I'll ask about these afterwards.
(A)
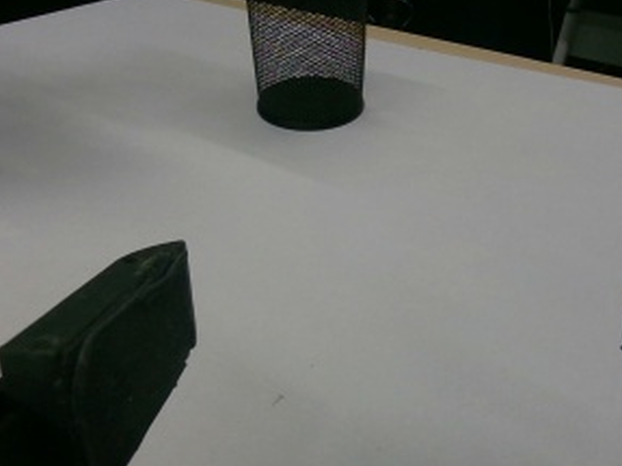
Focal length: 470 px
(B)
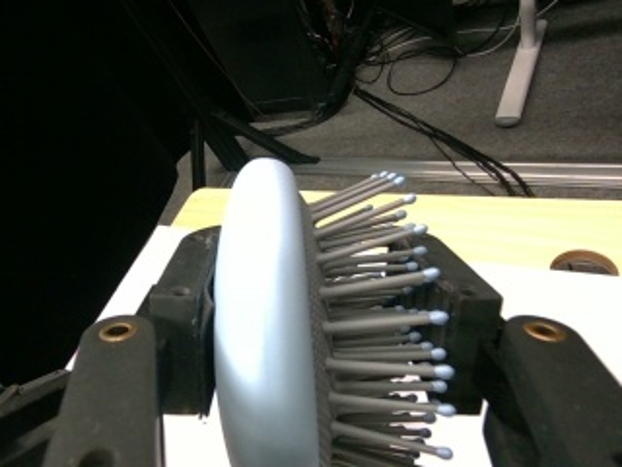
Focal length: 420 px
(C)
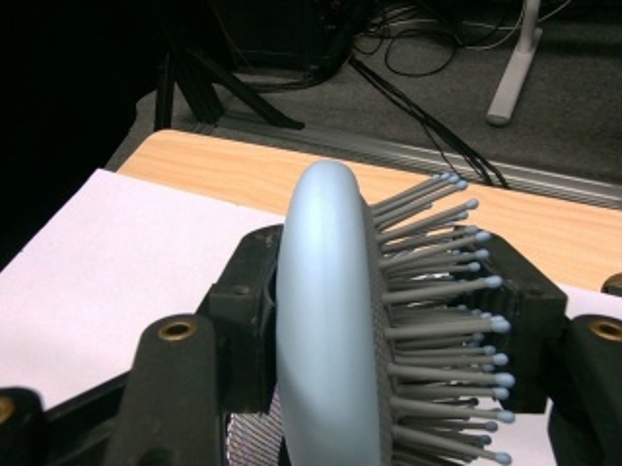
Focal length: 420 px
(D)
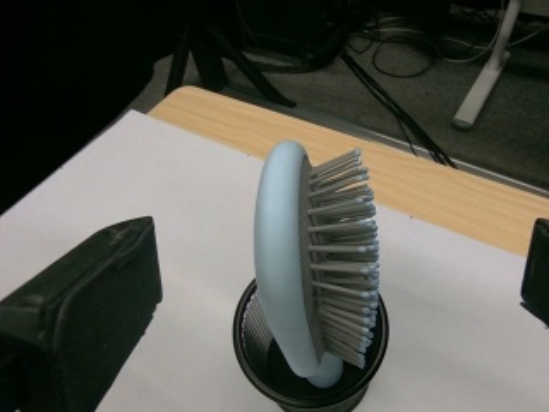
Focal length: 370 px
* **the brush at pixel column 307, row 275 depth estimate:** 125 mm.
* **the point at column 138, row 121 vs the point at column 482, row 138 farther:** The point at column 482, row 138.
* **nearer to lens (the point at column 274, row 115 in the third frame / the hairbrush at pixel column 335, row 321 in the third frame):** The hairbrush at pixel column 335, row 321 in the third frame.
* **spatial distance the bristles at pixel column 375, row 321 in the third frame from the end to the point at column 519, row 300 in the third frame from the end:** 340 mm.
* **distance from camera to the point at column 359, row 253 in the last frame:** 125 mm.
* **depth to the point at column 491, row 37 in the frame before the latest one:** 1538 mm.
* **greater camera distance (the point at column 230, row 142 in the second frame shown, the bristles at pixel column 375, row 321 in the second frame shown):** The point at column 230, row 142 in the second frame shown.
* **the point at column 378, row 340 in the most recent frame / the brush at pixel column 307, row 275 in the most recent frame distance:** 104 mm.
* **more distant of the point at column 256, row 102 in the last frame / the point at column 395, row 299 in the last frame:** The point at column 256, row 102 in the last frame.
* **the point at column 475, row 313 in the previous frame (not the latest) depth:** 84 mm.
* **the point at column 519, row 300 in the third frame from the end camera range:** 379 mm.
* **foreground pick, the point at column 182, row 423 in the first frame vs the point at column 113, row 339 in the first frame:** The point at column 113, row 339 in the first frame.
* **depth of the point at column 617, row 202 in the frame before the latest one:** 1035 mm.
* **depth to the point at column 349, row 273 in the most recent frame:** 128 mm.
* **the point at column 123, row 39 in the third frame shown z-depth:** 1333 mm.
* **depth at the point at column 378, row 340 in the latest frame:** 203 mm.
